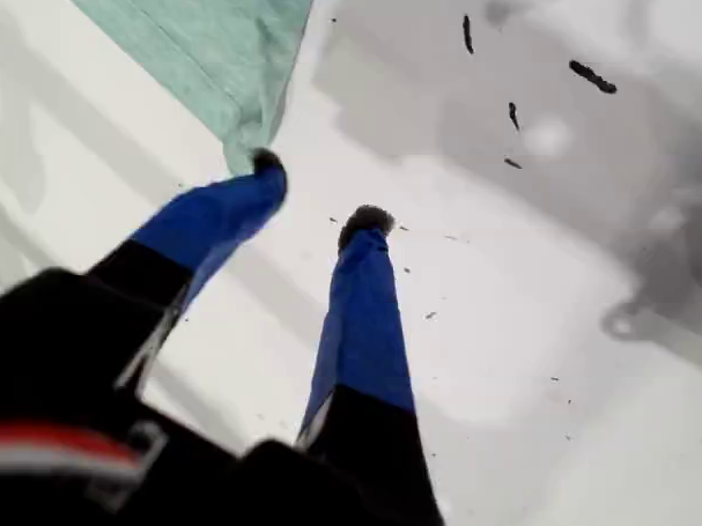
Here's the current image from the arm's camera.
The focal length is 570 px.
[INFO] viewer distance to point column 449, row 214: 202 millimetres
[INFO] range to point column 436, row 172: 196 millimetres
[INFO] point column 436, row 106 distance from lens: 184 millimetres
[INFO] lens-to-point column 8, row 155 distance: 342 millimetres
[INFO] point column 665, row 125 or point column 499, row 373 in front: point column 665, row 125
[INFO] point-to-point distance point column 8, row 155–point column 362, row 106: 253 millimetres
